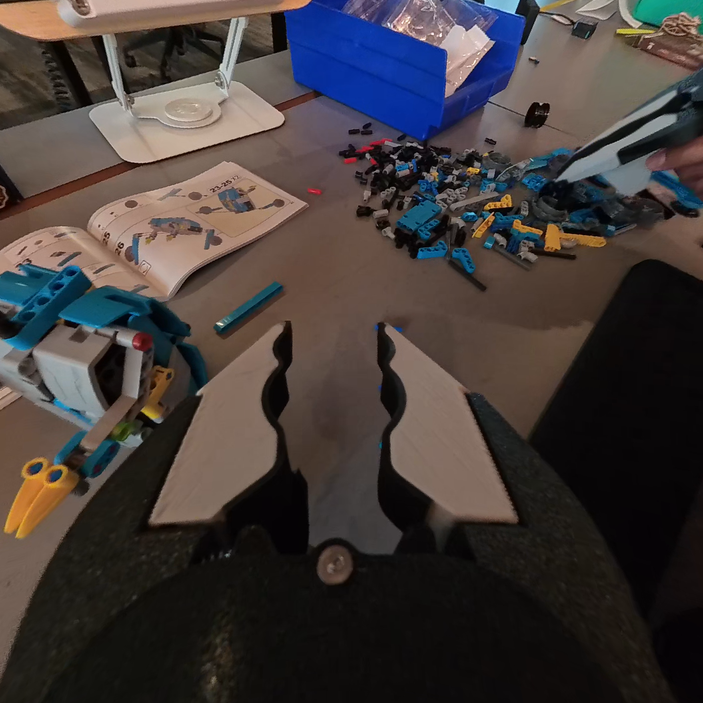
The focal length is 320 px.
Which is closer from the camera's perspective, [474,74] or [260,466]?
[260,466]

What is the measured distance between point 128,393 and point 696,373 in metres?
0.39

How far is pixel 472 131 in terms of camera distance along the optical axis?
1.627ft

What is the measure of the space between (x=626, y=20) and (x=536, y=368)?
1242 mm

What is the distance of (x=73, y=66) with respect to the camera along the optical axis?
1.33 meters

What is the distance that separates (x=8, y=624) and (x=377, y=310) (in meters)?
0.30

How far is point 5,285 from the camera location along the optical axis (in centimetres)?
12.9

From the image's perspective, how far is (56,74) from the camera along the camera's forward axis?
1.21m

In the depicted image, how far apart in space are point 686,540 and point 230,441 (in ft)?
0.89

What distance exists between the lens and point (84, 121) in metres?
0.42

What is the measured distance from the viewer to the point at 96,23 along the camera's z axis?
273 mm

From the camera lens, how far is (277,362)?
0.341 ft

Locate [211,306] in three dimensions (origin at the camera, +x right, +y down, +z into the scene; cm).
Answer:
(-12.4, -3.9, 28.0)

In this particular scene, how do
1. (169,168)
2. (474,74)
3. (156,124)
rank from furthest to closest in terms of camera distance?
1. (474,74)
2. (156,124)
3. (169,168)

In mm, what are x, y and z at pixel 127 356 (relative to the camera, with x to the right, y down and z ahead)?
(-98, 2, 137)

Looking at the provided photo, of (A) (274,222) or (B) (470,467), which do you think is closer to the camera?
(B) (470,467)

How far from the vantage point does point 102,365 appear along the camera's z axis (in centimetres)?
12.9

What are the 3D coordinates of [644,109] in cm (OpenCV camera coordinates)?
(28.5, -23.7, 33.1)

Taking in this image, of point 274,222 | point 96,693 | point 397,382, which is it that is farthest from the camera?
point 274,222

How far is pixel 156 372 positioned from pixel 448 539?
0.495 ft

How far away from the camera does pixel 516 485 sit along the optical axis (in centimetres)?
6.9

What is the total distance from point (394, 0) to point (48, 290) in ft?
2.02

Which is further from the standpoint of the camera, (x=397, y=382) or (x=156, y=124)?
(x=156, y=124)
